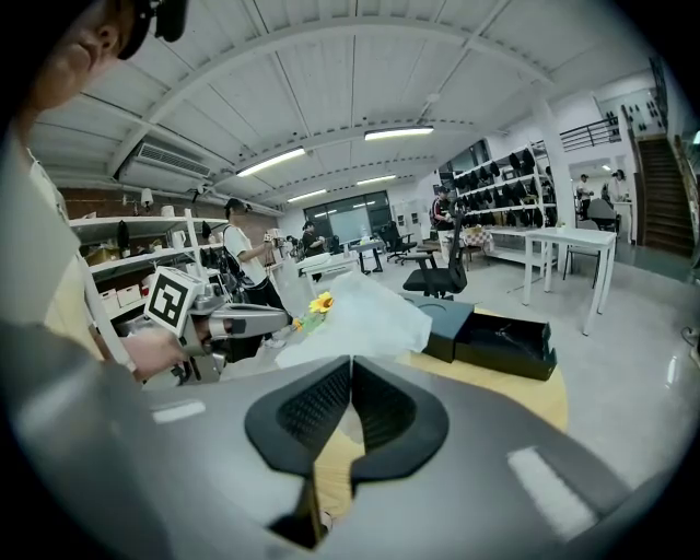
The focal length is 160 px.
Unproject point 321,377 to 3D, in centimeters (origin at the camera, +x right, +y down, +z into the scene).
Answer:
(-1.6, 5.1, 7.3)

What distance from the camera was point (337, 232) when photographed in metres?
4.799

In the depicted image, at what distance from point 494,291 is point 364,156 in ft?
12.467

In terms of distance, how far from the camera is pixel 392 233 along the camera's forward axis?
398.7cm

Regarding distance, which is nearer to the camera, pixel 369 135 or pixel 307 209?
pixel 369 135

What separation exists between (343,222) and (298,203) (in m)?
1.599

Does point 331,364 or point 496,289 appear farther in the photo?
point 496,289

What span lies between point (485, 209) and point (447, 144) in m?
1.944

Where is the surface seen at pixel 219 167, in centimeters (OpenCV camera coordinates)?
(-248.6, -200.3, 223.1)

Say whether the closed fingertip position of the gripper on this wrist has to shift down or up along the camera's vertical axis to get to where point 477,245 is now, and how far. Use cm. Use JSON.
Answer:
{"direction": "up", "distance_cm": 59.2}

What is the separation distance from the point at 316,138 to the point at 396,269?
10.162 ft

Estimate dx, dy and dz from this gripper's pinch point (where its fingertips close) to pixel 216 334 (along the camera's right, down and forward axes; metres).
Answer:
(-0.175, 0.024, 0.069)

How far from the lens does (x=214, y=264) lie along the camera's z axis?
2087 millimetres

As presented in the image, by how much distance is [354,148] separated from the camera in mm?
2968

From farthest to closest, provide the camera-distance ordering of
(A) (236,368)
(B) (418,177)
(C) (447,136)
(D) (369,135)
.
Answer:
(B) (418,177) → (C) (447,136) → (D) (369,135) → (A) (236,368)

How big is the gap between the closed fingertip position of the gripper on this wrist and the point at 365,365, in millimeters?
22

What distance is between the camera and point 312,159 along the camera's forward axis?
10.080 feet

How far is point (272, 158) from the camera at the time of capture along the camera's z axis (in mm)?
2132

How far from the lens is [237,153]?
211.0cm

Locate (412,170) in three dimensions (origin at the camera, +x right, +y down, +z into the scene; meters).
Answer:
(1.805, -3.217, 4.370)

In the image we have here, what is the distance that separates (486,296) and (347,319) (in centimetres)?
223.3

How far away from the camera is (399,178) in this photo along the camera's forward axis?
15.138 feet

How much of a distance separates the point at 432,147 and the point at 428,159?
0.759m

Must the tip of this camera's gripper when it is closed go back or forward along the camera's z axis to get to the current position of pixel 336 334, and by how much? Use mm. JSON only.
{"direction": "forward", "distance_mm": 20}

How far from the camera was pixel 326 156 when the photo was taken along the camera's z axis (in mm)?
3125

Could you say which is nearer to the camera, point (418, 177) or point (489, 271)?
point (489, 271)

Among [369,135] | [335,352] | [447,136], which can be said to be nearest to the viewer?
[335,352]
